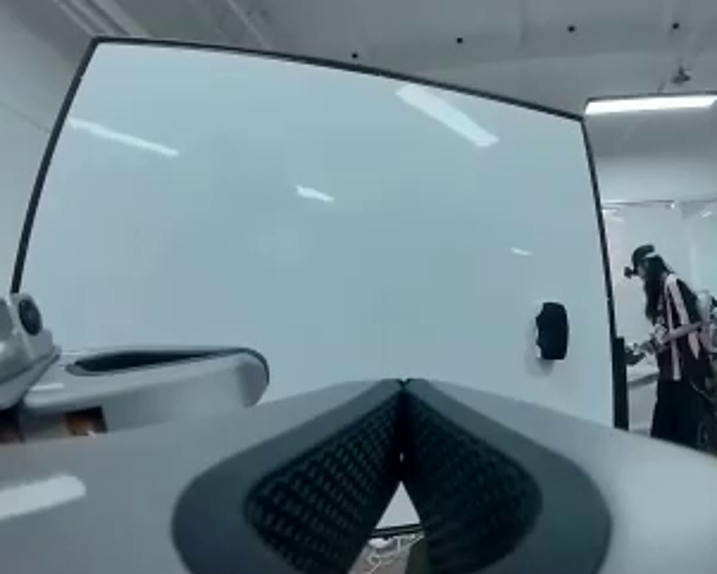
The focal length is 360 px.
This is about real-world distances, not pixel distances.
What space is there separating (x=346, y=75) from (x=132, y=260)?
1.833ft

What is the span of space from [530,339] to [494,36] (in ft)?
11.240

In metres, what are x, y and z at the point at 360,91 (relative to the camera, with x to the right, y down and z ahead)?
(-0.003, -0.411, 0.682)

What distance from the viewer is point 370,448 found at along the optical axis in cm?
9.5

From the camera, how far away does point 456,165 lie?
70.1 cm

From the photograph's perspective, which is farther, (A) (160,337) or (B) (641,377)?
(B) (641,377)

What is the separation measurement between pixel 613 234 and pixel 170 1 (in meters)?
5.024

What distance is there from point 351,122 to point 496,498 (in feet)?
2.327

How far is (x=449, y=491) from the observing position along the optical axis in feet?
0.289

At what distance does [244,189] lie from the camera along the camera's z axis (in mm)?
621

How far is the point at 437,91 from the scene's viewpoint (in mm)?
714

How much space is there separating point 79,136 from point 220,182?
309 mm

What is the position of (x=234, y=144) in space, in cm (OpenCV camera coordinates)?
(-24.0, -25.9, 62.5)

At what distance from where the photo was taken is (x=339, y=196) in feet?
2.134

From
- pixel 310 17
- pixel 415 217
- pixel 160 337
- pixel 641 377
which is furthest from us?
pixel 310 17

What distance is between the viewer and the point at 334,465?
0.082 m

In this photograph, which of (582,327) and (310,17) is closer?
(582,327)

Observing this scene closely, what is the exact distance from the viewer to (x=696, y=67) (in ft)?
7.392

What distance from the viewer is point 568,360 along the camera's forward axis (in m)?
0.700

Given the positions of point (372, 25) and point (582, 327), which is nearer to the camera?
point (582, 327)

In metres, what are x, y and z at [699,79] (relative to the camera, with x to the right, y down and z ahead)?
(3.698, -2.067, 2.394)

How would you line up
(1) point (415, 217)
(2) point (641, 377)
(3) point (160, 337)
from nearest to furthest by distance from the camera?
(3) point (160, 337)
(1) point (415, 217)
(2) point (641, 377)

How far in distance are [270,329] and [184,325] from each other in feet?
0.466
